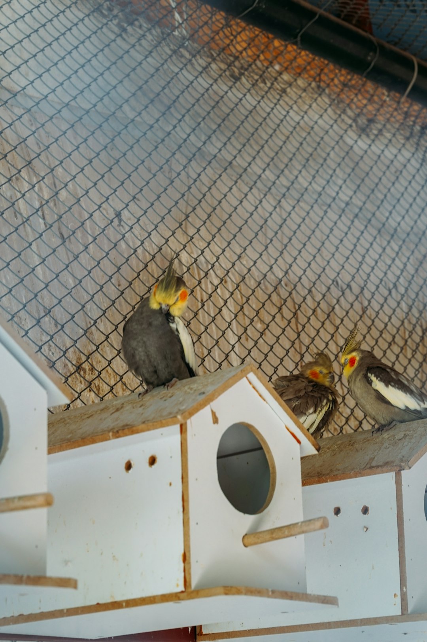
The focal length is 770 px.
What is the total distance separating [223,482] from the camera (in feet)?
6.79

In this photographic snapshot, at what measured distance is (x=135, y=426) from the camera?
5.48 feet

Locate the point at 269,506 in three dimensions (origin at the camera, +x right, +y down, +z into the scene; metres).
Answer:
(0.13, 0.45, 1.86)

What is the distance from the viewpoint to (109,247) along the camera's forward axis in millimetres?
3166

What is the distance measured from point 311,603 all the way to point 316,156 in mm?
2896

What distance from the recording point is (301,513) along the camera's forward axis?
194 cm

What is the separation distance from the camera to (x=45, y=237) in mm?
2949

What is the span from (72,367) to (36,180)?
755mm

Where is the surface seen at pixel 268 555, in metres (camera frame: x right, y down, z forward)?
(0.13, 0.55, 1.80)

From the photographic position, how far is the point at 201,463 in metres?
1.67

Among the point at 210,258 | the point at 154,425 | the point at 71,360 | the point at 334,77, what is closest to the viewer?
the point at 154,425

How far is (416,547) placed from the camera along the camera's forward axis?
2109 mm

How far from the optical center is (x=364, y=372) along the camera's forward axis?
2.78 m

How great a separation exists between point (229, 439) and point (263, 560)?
0.37 meters

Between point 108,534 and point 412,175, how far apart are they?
3525 mm

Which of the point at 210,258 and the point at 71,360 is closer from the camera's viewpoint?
the point at 71,360

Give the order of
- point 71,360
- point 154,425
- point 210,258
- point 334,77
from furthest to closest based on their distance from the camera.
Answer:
point 334,77 → point 210,258 → point 71,360 → point 154,425

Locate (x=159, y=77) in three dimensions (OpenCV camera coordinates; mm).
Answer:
(-254, -1153, 3633)

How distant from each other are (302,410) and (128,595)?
1.18 m

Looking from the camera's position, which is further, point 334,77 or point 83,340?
point 334,77

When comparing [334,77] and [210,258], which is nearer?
[210,258]

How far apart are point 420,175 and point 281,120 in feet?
3.80

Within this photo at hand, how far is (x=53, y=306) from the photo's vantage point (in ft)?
9.34
